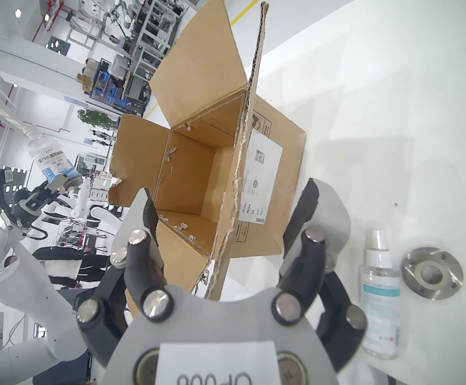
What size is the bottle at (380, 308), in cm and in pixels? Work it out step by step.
Real size: about 13.9 cm
Endpoints: (379, 230), (381, 358)
Apparent size = sqrt((381 - 379)^2 + (358 - 230)^2) = 128 px
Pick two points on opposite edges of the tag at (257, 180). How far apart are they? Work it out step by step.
Real size: about 12.6 cm
Endpoints: (248, 221), (267, 137)
Apparent size = sqrt((267 - 248)^2 + (221 - 137)^2) = 86 px
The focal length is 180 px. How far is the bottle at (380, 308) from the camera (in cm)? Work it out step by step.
Depth = focal length * real size / apparent size = 180 * 13.9 / 128 = 19.5 cm
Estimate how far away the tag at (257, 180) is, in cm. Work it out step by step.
Depth = focal length * real size / apparent size = 180 * 12.6 / 86 = 26.4 cm
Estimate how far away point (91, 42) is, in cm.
432.5
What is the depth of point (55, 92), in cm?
445.6
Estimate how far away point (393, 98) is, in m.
0.223
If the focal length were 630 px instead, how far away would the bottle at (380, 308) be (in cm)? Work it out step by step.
Depth = focal length * real size / apparent size = 630 * 13.9 / 128 = 68.4 cm
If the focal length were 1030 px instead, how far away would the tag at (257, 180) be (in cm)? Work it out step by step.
Depth = focal length * real size / apparent size = 1030 * 12.6 / 86 = 150.9 cm
